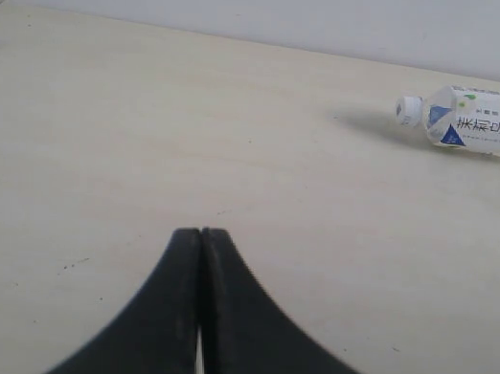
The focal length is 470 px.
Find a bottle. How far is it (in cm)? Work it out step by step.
Pixel: (463, 118)
Opposite edges: (450, 147), (457, 86)
Apparent span = √((457 − 450)² + (147 − 86)²) = 61 px
Real span ≈ 6.0 cm
Distance from the camera = focal length × real span / apparent span = 470 × 6.0 / 61 = 46.2 cm
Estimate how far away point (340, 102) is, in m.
0.549
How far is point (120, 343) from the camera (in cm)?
6.8
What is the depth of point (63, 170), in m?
0.406
